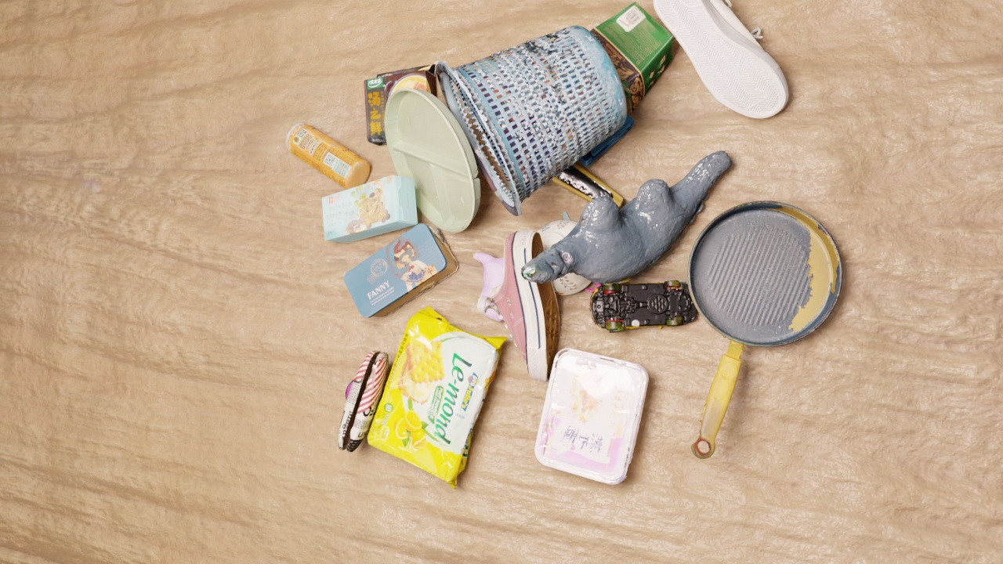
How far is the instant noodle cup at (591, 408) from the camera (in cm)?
103.7
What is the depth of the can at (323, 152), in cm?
120.8
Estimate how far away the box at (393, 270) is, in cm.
115.1
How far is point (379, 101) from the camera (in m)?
1.155
